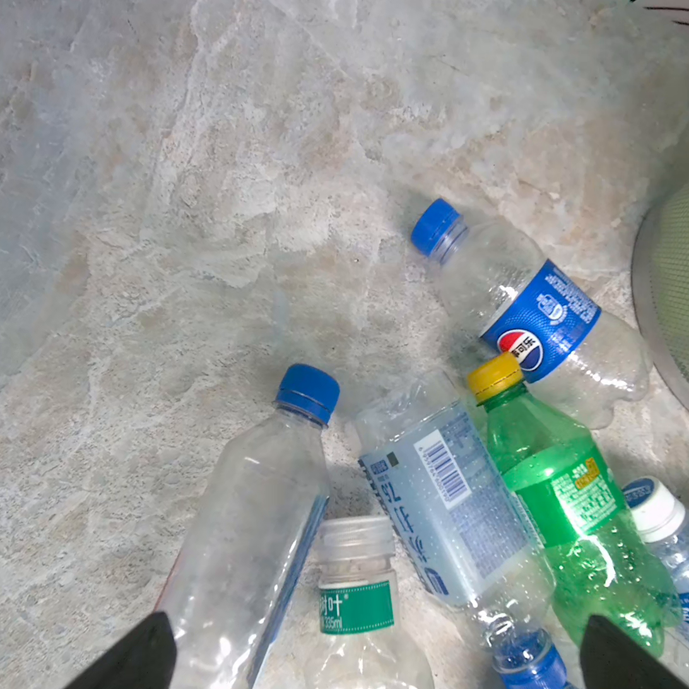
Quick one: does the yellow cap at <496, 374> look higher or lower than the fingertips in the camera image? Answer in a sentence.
In the camera image, the yellow cap at <496, 374> appears higher than the fingertips.

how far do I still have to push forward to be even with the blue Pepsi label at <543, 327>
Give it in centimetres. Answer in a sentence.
The forward distance from the fingertips along the gripper's axis to the blue Pepsi label at <543, 327> is 16.1 cm.

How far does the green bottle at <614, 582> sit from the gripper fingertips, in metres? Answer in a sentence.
The gap between the jaw tips and the green bottle at <614, 582> is about 0.172 m.

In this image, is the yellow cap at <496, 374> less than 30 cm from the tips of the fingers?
Yes

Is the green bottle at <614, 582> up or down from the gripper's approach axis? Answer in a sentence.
For pointing at the green bottle at <614, 582>, the required vertical shift in gripper coordinates is down.

